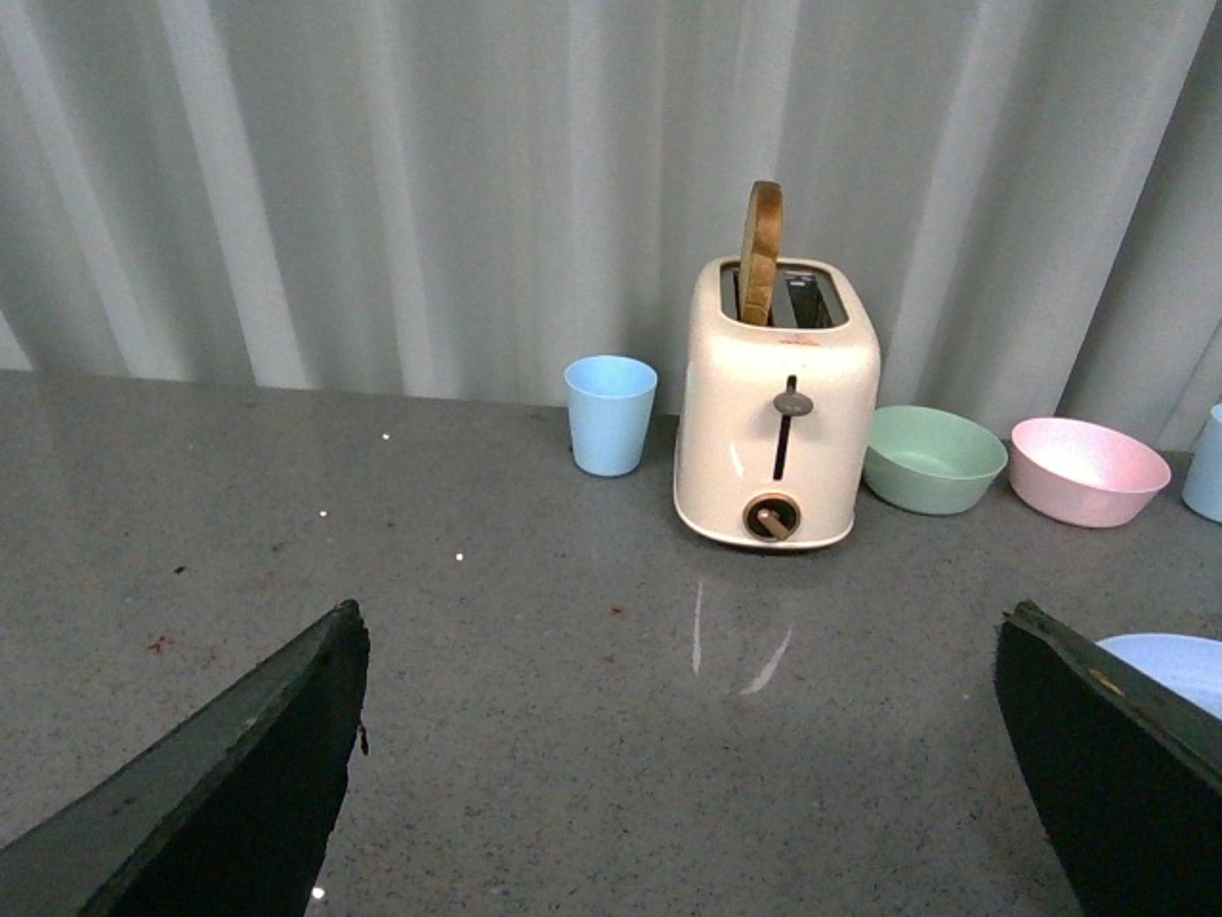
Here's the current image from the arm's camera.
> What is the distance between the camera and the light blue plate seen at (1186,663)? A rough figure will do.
0.45 meters
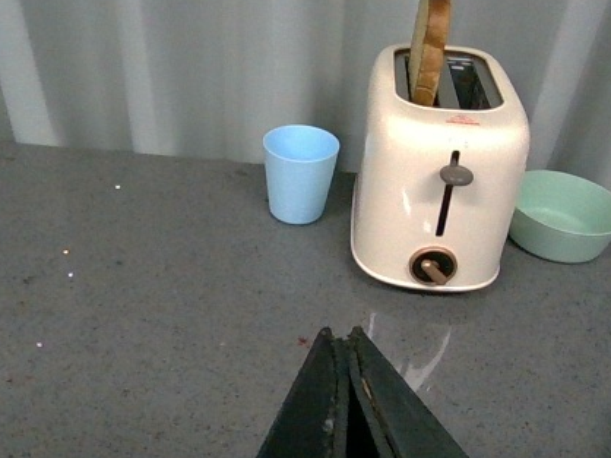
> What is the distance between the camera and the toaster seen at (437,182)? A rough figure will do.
0.45 meters
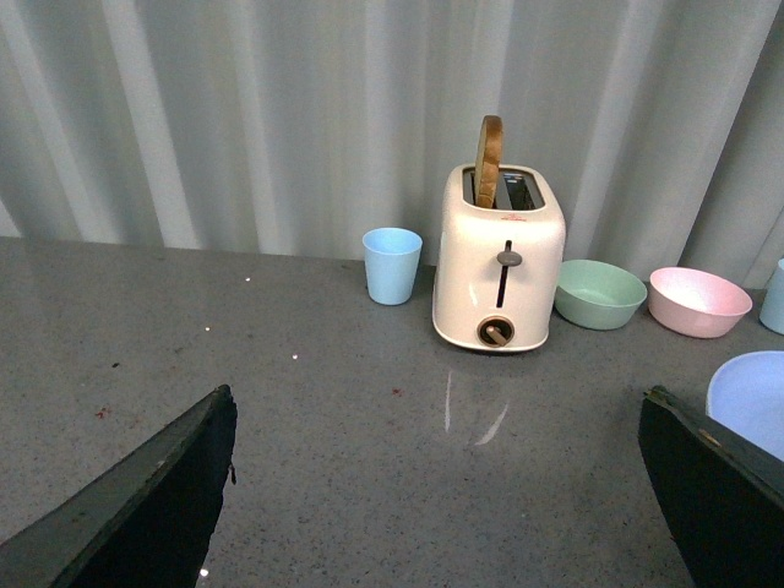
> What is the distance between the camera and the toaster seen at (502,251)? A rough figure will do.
0.48 meters
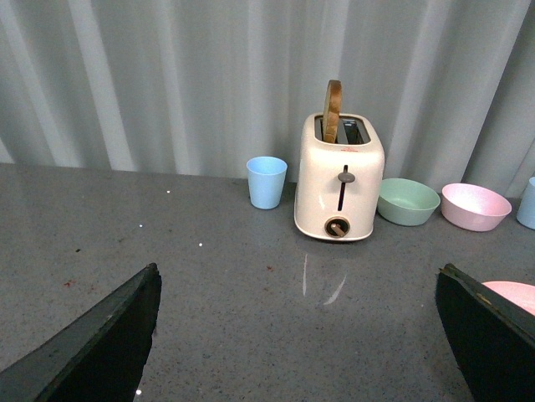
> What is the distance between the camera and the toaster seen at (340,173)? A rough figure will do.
0.48 meters
